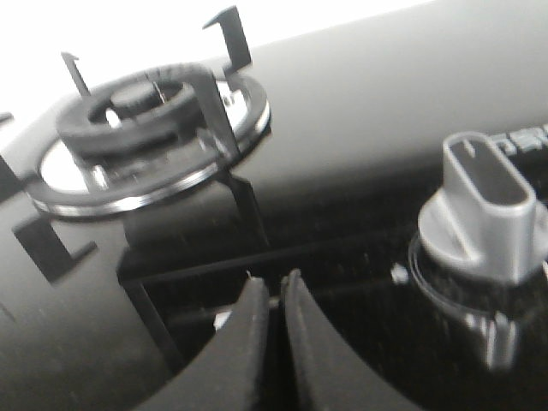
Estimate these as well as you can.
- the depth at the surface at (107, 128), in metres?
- 0.279 metres
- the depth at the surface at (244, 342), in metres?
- 0.081 metres
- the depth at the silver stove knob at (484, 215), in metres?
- 0.130 metres
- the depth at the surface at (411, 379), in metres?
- 0.131 metres
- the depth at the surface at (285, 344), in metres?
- 0.099 metres
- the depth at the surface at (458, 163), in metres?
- 0.146 metres
